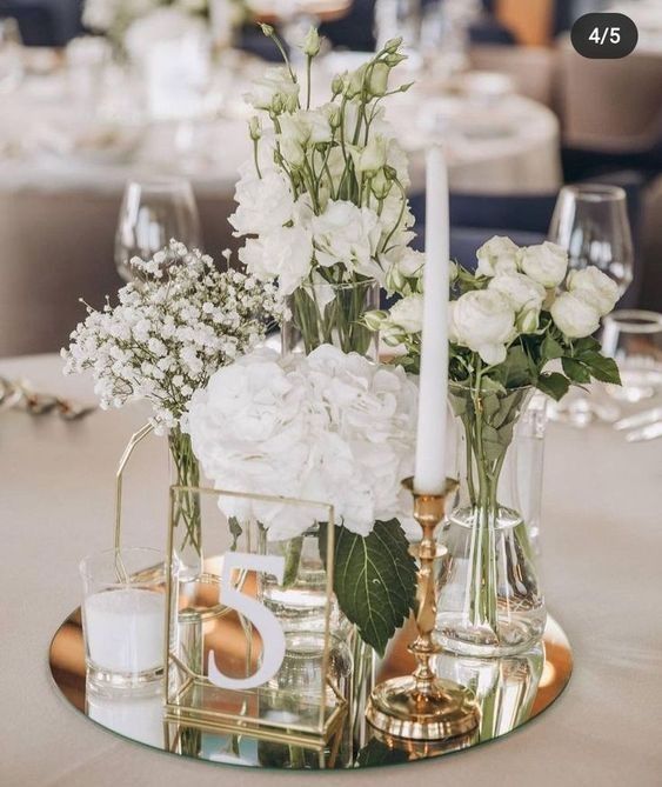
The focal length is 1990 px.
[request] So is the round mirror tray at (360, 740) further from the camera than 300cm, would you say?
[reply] No
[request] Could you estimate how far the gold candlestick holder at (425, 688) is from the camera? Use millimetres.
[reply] Around 1327mm.
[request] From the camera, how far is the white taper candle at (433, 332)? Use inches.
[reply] That's 48.4in.
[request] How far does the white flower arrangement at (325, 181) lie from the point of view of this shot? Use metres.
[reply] About 1.383m from the camera.
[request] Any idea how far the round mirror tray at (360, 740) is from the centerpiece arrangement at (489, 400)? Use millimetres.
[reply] I'd say 242mm.
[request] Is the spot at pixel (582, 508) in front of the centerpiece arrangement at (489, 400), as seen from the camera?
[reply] No
